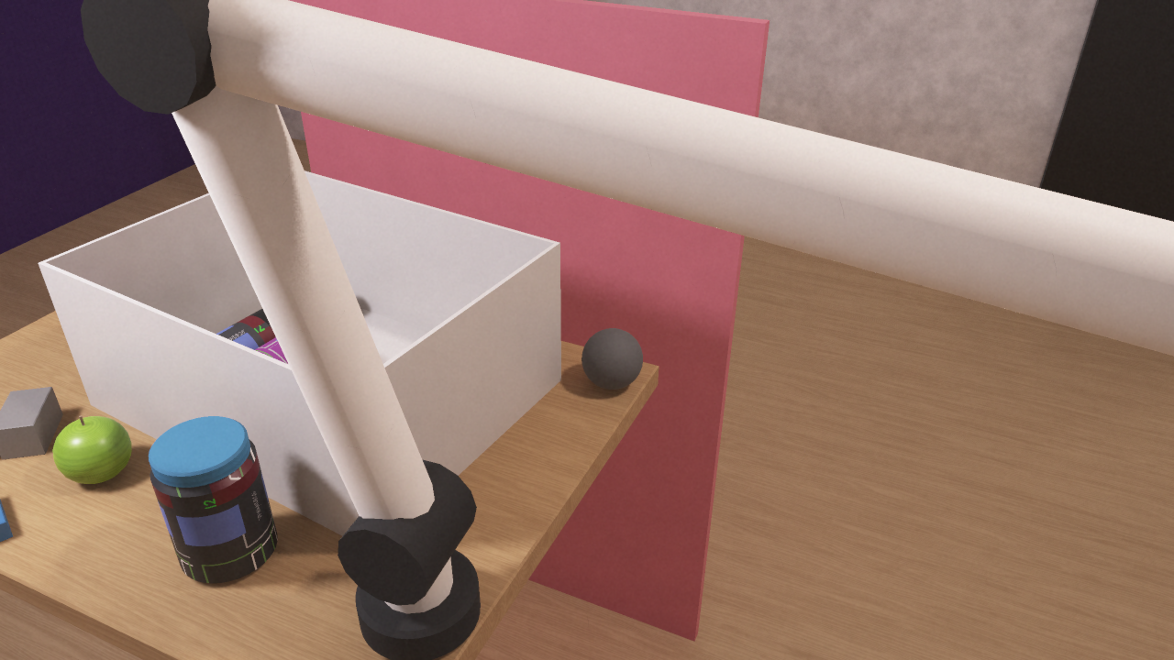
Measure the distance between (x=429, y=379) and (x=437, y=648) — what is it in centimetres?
21.9

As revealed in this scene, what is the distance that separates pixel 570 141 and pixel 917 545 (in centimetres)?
170.5

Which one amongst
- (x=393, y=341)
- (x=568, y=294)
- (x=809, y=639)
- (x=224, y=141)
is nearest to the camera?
(x=224, y=141)

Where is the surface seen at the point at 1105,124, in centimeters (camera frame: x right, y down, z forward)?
(154.4, -61.3, 258.5)

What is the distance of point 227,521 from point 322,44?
0.41 meters

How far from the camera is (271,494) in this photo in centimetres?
79.9

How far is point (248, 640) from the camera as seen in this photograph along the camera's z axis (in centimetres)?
67.1

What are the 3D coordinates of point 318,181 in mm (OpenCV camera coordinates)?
(-315, -175, 1018)

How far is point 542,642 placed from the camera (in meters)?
1.64

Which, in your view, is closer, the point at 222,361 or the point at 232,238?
the point at 232,238

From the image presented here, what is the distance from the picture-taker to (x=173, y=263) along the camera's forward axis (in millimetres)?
953

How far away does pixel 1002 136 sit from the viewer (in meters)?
2.77

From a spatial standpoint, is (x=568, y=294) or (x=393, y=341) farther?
(x=568, y=294)

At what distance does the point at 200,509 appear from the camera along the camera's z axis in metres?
0.67

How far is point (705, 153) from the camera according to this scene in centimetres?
39.3

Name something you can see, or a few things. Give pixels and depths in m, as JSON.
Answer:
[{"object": "ball", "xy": [612, 358], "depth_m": 0.909}, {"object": "jar", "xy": [213, 499], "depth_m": 0.667}]

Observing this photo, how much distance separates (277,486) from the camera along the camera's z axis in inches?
30.90

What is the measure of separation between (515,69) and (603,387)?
549 mm
